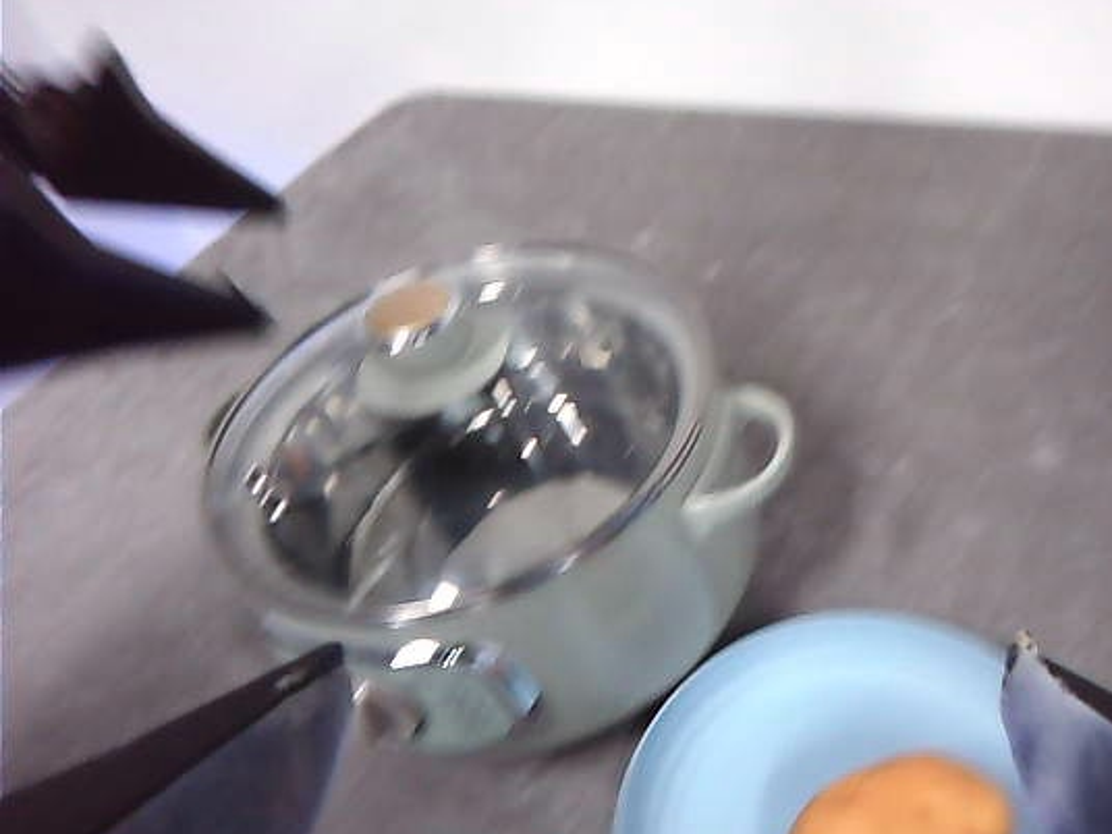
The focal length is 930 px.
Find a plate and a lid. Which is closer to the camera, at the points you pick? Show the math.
Plate: pixel (818, 698), depth ≈ 43.7 cm
Lid: pixel (453, 438), depth ≈ 53.9 cm
Comparison: 43.7 < 53.9
Closer to the camera: plate
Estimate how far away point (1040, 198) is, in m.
0.659
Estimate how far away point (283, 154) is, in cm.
119.4
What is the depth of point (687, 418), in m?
0.395
